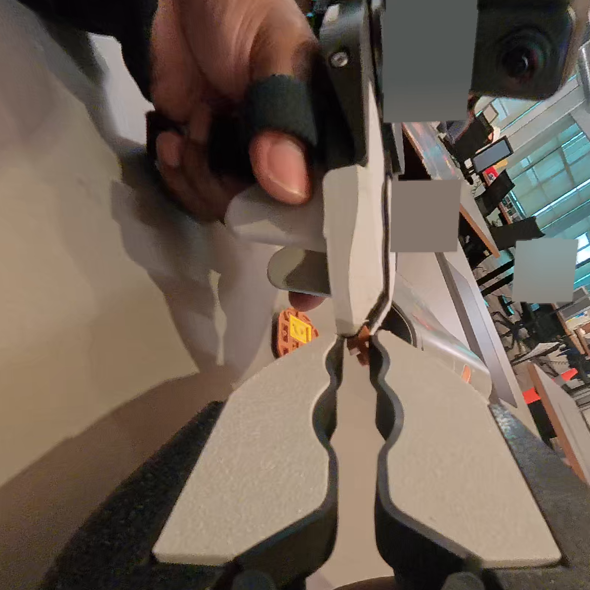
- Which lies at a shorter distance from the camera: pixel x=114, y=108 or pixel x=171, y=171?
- Pixel x=171, y=171.
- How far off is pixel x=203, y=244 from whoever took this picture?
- 236 millimetres.
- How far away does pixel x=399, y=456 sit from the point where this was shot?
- 74 millimetres.
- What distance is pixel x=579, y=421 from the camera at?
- 1777 millimetres.
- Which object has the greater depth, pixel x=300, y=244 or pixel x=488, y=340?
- Pixel x=488, y=340.
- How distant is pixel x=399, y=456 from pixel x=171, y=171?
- 180 millimetres.
